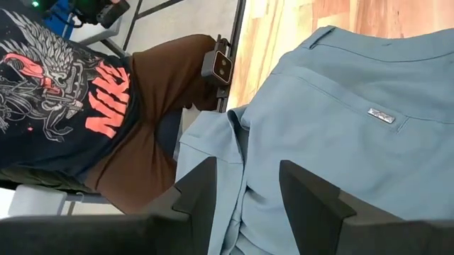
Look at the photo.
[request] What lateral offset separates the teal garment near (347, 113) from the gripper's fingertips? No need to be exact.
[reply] Right 9 centimetres.
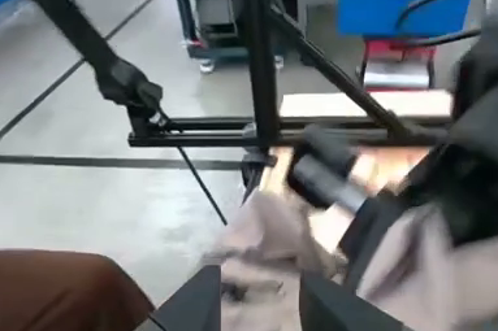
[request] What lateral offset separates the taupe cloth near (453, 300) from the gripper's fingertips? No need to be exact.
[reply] Right 10 centimetres.
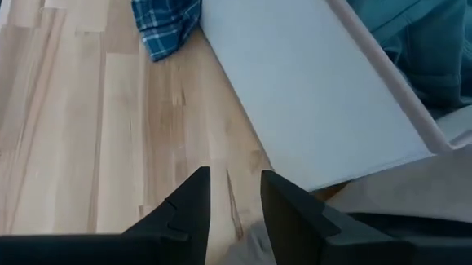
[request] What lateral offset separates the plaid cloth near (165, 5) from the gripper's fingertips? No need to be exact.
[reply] Left 8 centimetres.
